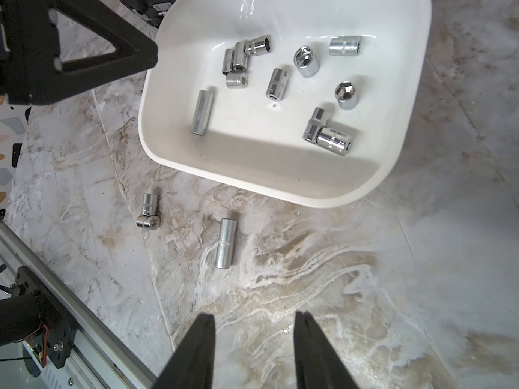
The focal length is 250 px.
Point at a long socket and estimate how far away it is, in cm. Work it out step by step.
Location: (225, 242)
Opposite edges: (222, 268), (230, 218)
Size in the image = √((230 − 222)² + (268 − 218)²) = 51 px
Actual size ≈ 5.0 cm
Depth = focal length × actual size / size in the image = 250 × 5.0 / 51 = 24.5 cm
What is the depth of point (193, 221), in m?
0.30
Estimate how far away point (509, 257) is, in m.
0.17
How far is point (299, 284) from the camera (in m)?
0.24
